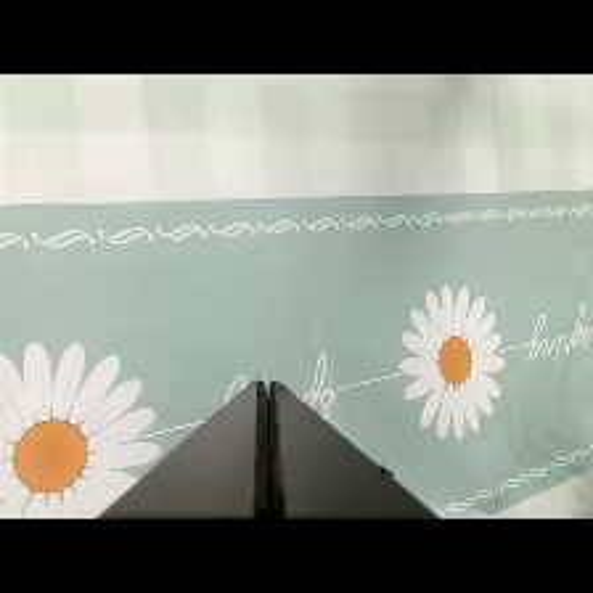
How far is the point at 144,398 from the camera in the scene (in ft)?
1.179

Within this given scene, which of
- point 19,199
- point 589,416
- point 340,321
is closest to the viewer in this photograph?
point 19,199

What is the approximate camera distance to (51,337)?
0.333 metres

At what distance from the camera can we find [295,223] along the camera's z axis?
422 millimetres

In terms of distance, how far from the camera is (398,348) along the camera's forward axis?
1.539 ft

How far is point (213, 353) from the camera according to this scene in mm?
384

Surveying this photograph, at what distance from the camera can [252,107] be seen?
1.330ft

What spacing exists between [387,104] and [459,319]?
17.6 cm

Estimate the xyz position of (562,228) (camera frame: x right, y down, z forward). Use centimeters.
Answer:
(26.5, -7.2, 58.9)

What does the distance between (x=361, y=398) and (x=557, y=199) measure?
0.292m

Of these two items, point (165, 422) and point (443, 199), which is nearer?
point (165, 422)

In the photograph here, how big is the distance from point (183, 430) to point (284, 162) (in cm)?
18.3

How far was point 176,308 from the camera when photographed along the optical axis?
37.2 centimetres

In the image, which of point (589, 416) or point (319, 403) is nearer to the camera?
point (319, 403)

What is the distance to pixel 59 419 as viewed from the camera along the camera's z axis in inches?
13.12

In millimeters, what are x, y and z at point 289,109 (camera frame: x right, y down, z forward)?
(9, -131, 421)

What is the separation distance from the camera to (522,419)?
0.547m

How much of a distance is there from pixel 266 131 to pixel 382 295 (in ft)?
0.473

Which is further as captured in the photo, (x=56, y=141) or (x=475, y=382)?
(x=475, y=382)

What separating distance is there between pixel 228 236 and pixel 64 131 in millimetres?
112

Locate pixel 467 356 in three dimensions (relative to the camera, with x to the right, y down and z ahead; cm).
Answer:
(15.3, 4.0, 51.0)

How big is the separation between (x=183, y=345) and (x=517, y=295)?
1.040ft

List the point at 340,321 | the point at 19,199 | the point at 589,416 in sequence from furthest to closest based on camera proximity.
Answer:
1. the point at 589,416
2. the point at 340,321
3. the point at 19,199
